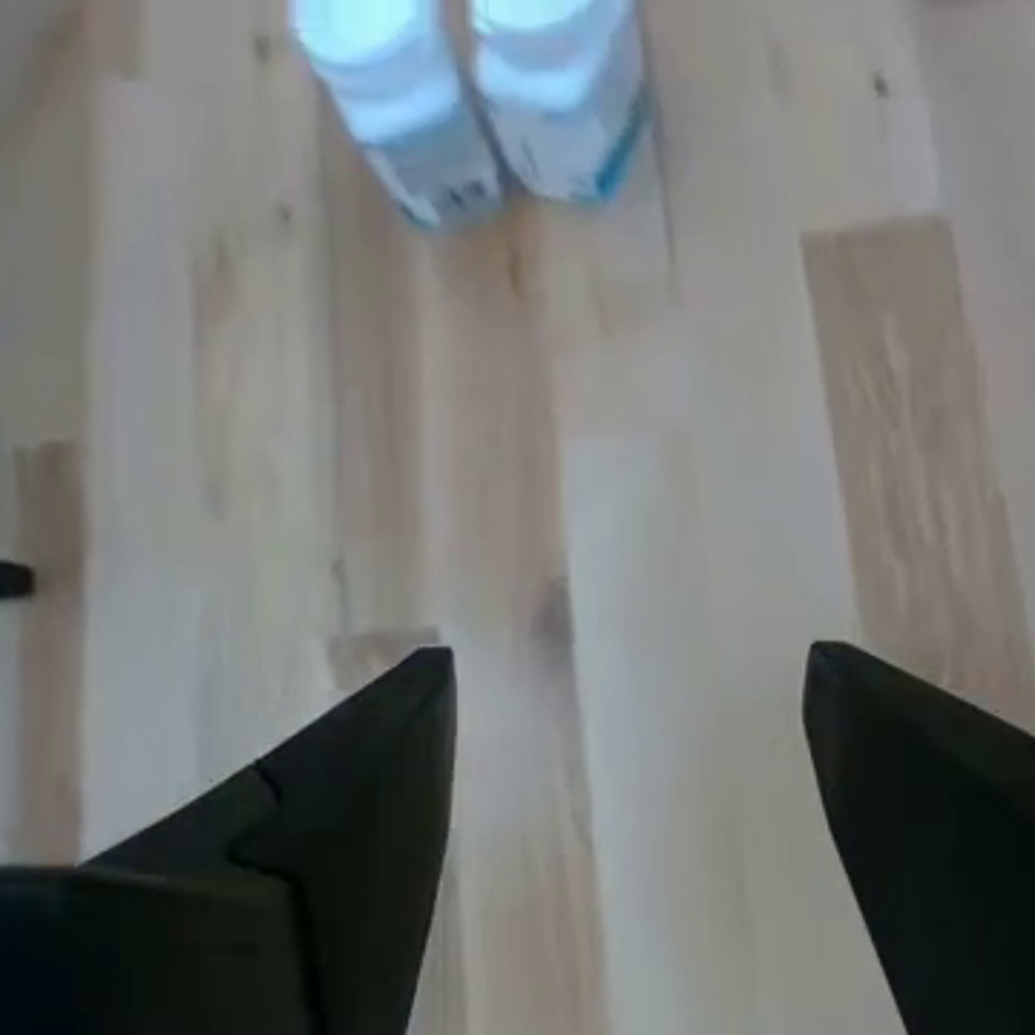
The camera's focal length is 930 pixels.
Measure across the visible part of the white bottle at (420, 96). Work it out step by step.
Physical size ≈ 3.6 cm
Endpoints: (349, 124), (461, 81)
Size in pixels = √((461 - 349)² + (124 - 81)²) = 120 px
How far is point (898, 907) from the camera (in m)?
0.084
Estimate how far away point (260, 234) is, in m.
0.344
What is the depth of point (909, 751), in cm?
8.0
